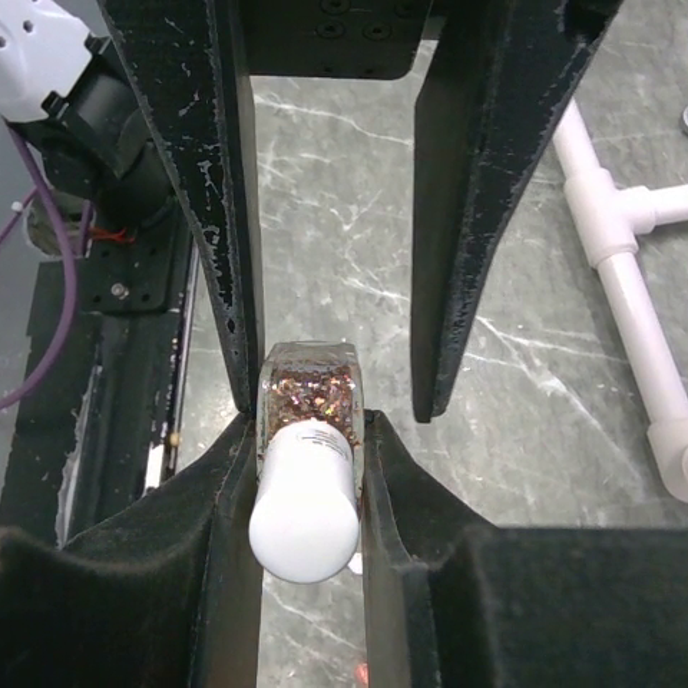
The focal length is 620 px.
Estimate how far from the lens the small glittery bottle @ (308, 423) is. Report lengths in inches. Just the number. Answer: 4
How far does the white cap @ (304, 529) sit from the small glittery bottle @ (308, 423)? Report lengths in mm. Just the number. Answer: 30
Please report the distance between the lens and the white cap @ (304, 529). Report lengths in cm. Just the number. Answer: 9
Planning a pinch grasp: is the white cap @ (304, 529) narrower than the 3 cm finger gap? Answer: yes
